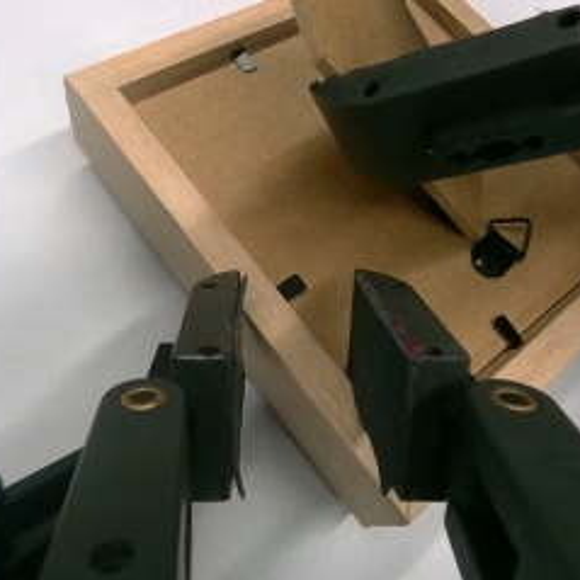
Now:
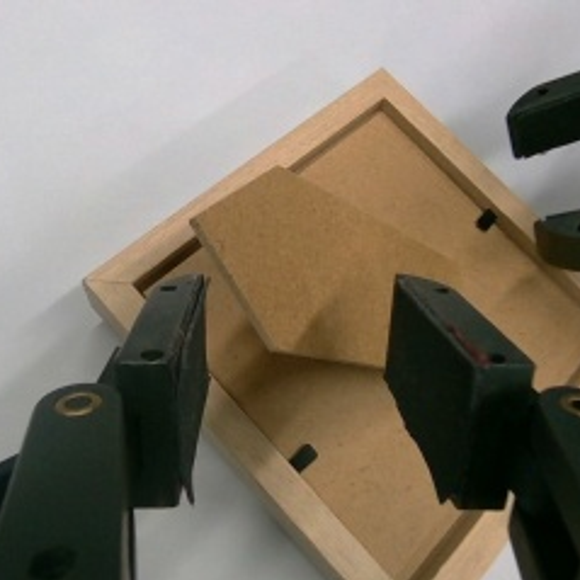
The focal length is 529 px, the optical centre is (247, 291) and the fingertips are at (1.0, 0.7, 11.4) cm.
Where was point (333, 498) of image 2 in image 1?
[319, 325]
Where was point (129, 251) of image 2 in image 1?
[118, 59]
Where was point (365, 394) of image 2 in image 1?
[364, 223]
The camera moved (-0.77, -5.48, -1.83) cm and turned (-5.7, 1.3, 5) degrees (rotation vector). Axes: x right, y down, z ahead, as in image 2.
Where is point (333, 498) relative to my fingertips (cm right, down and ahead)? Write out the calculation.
In image 1: (319, 325)
Lens distortion: small
Without the rotation = (319, 325) rotated by (5.7, -1.3, -5) degrees = (307, 267)
Shift in y = 267 - 498 = -231 px
Pixels from centre = 267 - 291 = -24 px
Depth = (focal length · move down - pixels from centre · move ahead) / shift = (529 · (-5.48) - (-24) · (-1.83)) / (-231) = (-2898.92 - 43.92) / (-231) = -2942.84 / (-231) = 12.7 cm
Right of the camera = (x - centre x) · depth / focal length = (333 - 247) · 12.7 / 529 = 2.1 cm
Down from the camera = (y - centre y) · depth / focal length = (498 - 291) · 12.7 / 529 = 5.0 cm
Offset = (right, down, depth) - fingertips = (2.1, 5.0, 12.7) - (1.0, 0.7, 11.4) = (1.1, 4.3, 1.3) cm
Between the fingers? no
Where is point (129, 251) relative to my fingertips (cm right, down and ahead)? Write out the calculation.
In image 1: (118, 59)
Lens distortion: small
Without the rotation = (118, 59) rotated by (5.7, -1.3, -5) degrees = (75, 5)
Shift in y = 5 - 251 = -246 px
Pixels from centre = 5 - 291 = -286 px
Depth = (focal length · move down - pixels from centre · move ahead) / shift = (529 · (-5.48) - (-286) · (-1.83)) / (-246) = (-2898.92 - 523.38) / (-246) = -3422.3 / (-246) = 13.9 cm
Right of the camera = (x - centre x) · depth / focal length = (129 - 247) · 13.9 / 529 = -3.1 cm
Down from the camera = (y - centre y) · depth / focal length = (251 - 291) · 13.9 / 529 = -1.1 cm
Offset = (right, down, depth) - fingertips = (-3.1, -1.1, 13.9) - (1.0, 0.7, 11.4) = (-4.1, -1.8, 2.5) cm
Between the fingers? no
